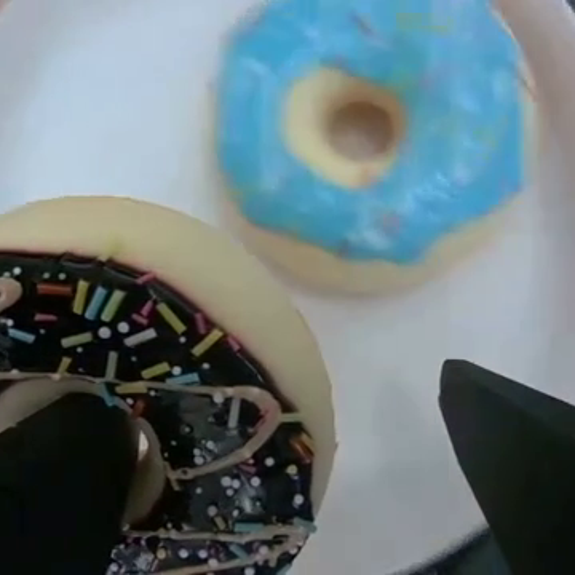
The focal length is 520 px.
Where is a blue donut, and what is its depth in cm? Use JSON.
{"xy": [428, 48], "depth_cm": 12.0}
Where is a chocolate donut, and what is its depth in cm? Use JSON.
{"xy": [27, 318], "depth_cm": 7.8}
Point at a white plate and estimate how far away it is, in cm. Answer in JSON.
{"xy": [74, 112], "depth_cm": 16.3}
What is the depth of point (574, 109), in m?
0.124
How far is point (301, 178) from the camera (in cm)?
12.4
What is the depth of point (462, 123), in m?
0.119
